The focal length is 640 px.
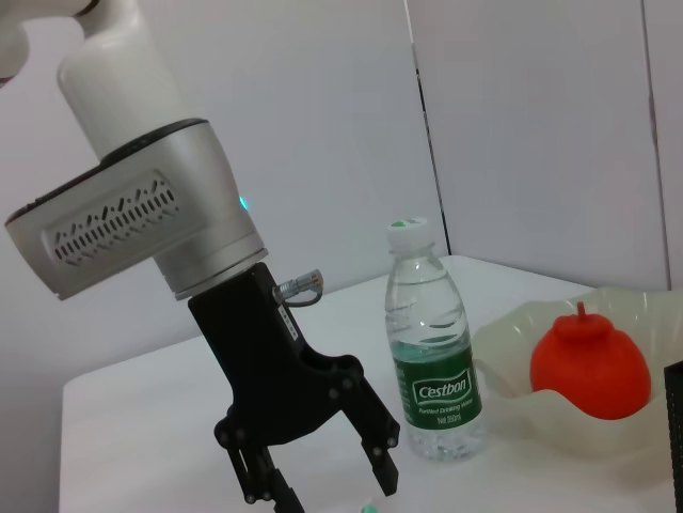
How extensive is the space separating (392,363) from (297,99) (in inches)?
16.69

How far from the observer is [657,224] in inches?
26.34

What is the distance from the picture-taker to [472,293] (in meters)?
0.834

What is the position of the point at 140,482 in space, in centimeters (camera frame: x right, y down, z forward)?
(-17.3, 18.7, 54.4)

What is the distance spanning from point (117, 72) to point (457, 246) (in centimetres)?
74.9

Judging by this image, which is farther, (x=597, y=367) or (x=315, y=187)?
(x=315, y=187)

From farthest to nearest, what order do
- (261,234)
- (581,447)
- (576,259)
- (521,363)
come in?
1. (261,234)
2. (576,259)
3. (521,363)
4. (581,447)

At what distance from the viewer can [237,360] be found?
14.08 inches

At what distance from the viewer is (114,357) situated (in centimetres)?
86.6

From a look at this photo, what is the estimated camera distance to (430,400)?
0.461 metres

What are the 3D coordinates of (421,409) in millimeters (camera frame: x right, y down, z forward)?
(52, 110, 467)

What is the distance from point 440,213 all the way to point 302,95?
0.933 ft

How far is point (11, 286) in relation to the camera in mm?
808

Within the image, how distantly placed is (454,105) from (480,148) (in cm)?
7.7

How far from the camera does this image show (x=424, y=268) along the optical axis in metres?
0.456

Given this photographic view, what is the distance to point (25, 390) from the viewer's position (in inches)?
32.65

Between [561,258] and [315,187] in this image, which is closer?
[561,258]

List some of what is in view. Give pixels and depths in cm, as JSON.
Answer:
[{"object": "orange", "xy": [589, 369], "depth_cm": 47.9}, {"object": "pale green fruit plate", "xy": [512, 337], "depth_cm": 56.5}, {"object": "bottle", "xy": [432, 364], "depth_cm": 45.5}]
